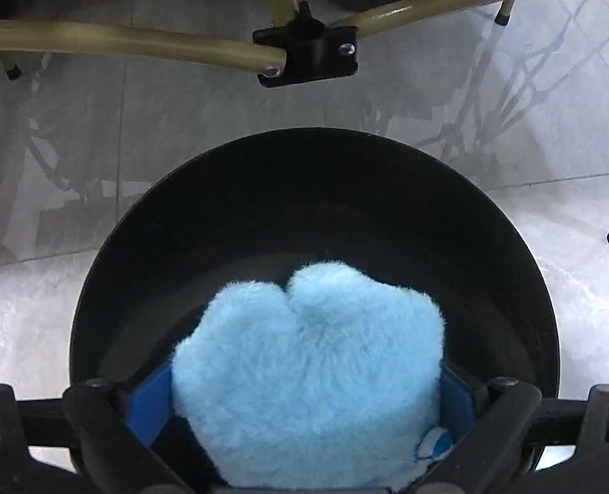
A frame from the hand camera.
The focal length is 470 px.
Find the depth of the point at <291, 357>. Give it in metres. Around 0.118 m.
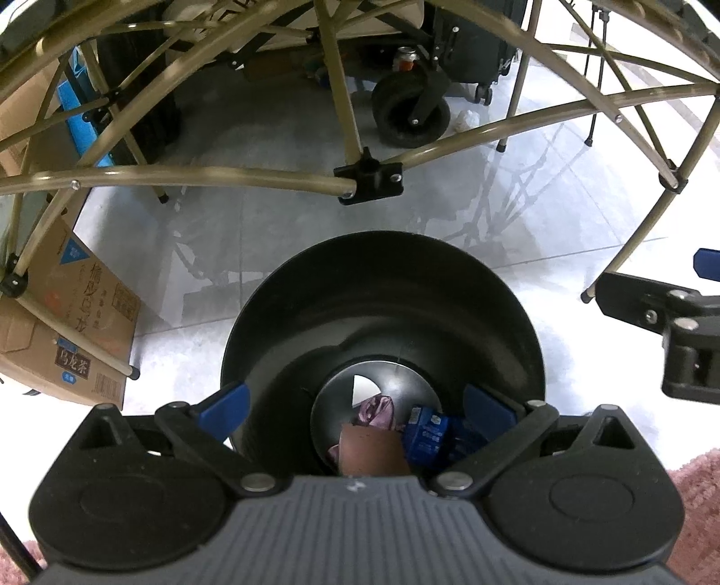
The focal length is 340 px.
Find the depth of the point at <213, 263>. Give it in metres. Around 0.594 m.
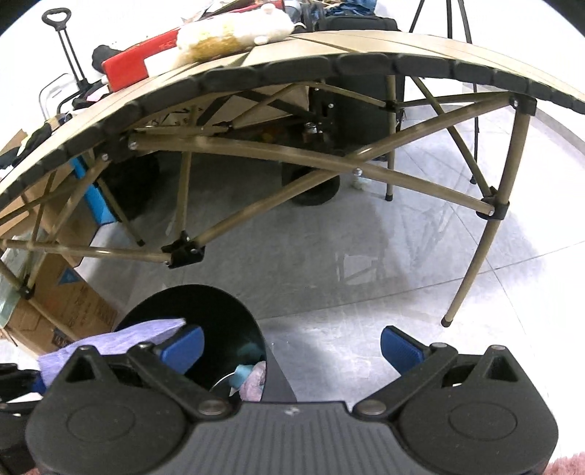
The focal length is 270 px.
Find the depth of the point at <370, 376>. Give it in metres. Around 0.473 m.
